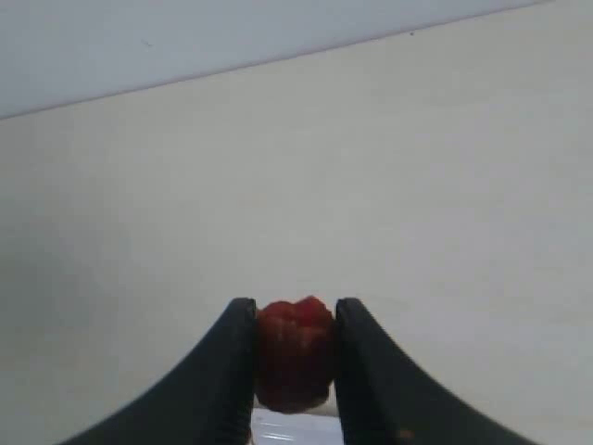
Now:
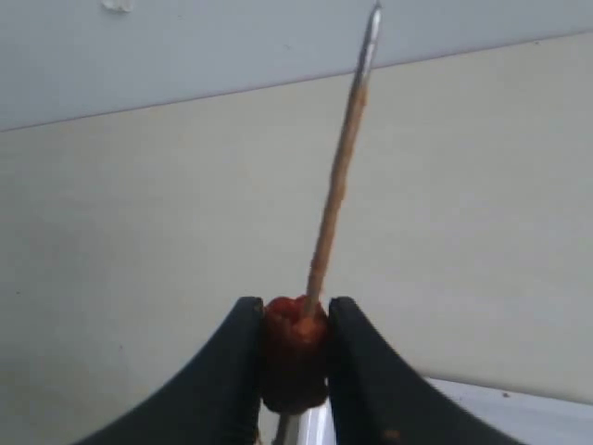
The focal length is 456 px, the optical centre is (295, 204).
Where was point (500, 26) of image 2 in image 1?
[371, 15]
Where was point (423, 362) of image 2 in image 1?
hidden
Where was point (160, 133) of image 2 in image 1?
[29, 148]
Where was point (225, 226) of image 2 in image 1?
[100, 251]
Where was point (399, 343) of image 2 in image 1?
hidden
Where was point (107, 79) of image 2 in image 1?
out of view
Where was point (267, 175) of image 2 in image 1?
[145, 190]
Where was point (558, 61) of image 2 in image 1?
[434, 52]
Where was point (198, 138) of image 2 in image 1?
[70, 152]
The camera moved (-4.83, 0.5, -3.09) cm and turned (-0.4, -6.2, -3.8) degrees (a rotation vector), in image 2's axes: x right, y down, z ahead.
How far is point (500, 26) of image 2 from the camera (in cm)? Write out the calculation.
Same point in image 1: (371, 15)
Lens distortion: small
With the camera's turn undone = (371, 15) rotated by (0.4, 6.2, 3.8) degrees = (436, 14)
Parallax in x = 436 - 500 = -64 px
Pixels from centre = 436 - 295 = 141 px
Depth = (focal length * move right - pixels from centre * move ahead) / parallax = (456 * (-4.83) - 141 * (-3.09)) / (-64) = (-2202.48 - (-435.69)) / (-64) = -1766.79 / (-64) = 27.6 cm
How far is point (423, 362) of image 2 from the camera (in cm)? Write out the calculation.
Same point in image 1: hidden, so can't triangulate
Estimated depth: about 27.5 cm
